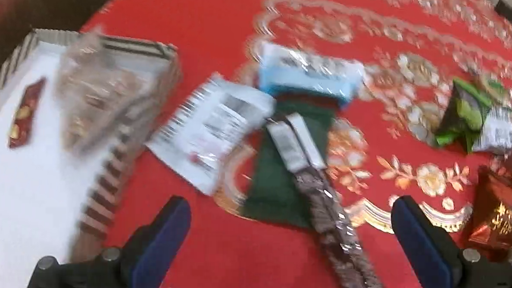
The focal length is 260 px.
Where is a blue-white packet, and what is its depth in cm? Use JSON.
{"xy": [285, 69], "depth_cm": 20.3}
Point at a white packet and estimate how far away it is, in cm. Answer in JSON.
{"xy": [220, 112], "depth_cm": 17.9}
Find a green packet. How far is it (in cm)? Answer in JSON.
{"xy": [469, 104], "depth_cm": 19.6}
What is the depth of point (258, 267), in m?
0.144
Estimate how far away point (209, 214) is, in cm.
15.8
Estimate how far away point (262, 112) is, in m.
0.187
